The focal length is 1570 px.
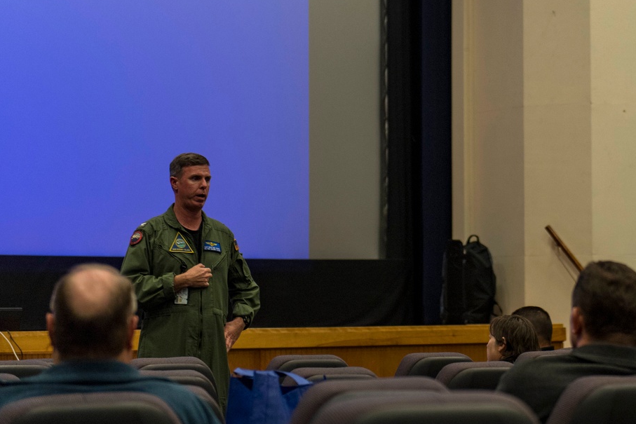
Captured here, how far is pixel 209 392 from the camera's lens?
3644mm

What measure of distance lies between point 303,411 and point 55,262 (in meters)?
7.68

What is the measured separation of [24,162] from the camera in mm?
9918

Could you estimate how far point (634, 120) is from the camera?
1086cm

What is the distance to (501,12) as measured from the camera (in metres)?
11.4

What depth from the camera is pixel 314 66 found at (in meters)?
11.3

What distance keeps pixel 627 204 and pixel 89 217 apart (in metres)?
3.66

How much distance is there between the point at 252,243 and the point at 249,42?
1408 mm

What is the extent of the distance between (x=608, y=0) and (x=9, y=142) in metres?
4.19

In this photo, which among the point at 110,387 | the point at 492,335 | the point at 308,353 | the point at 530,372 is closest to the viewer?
the point at 110,387

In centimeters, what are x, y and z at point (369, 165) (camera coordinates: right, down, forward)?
(38, -34, 1159)

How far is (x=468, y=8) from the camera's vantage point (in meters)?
11.8

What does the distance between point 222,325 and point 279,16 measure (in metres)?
4.90

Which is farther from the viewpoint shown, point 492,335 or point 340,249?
point 340,249

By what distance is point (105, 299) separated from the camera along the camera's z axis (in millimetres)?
2677

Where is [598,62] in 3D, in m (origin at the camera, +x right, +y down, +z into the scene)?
(1.93, -1.03, 10.81)

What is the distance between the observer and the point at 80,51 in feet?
33.5

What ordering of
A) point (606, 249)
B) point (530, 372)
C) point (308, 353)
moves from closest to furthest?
point (530, 372)
point (308, 353)
point (606, 249)

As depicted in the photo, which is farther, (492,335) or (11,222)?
(11,222)

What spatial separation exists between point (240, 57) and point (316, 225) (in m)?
1.34

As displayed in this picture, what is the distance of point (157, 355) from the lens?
6394 millimetres

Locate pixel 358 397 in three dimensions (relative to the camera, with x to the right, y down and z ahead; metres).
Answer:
(0.06, 0.28, 2.33)

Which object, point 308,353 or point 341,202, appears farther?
point 341,202
